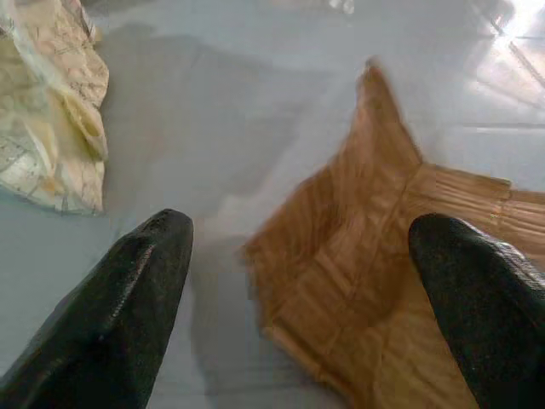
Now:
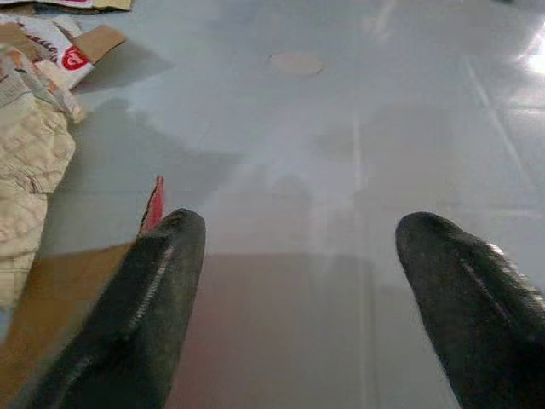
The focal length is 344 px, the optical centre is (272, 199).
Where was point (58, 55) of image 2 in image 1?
out of view
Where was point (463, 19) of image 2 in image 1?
out of view
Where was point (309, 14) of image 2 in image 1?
out of view
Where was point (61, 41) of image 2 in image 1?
out of view
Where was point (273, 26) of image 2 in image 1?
out of view
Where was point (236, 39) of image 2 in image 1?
out of view
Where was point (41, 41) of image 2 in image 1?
out of view
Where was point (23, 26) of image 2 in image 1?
out of view
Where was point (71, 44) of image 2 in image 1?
out of view
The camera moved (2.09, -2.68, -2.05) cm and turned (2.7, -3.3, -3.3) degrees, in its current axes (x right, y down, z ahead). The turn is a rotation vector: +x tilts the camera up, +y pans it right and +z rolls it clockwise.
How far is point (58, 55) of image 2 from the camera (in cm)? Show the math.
In image 1: out of view, so can't triangulate
Estimated depth ≈ 22.4 cm
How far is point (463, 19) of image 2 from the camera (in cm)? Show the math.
In image 1: out of view, so can't triangulate
Estimated depth ≈ 37.8 cm
